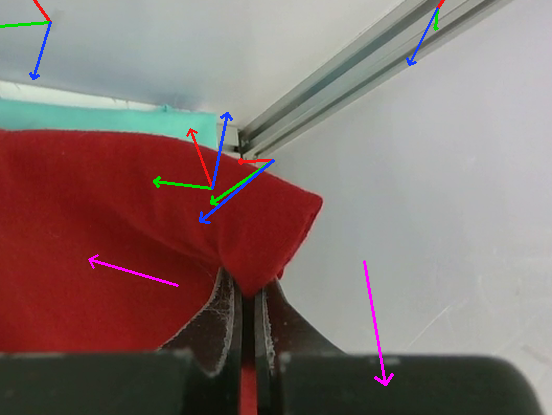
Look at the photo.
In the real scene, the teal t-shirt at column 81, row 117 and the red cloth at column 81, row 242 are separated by 16.4 cm, point to point.
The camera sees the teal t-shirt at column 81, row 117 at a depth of 29.8 cm.
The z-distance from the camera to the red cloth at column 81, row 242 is 17.0 cm.
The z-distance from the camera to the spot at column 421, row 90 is 30.2 cm.
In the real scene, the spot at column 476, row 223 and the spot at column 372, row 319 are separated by 11.4 cm, point to point.
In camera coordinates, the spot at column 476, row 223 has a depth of 26.9 cm.
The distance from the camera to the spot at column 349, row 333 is 35.0 cm.
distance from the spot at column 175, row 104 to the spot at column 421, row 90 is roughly 21.4 cm
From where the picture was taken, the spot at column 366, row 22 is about 30.6 cm away.
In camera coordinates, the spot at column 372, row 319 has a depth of 33.2 cm.
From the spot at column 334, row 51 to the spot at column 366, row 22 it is 3.7 cm.
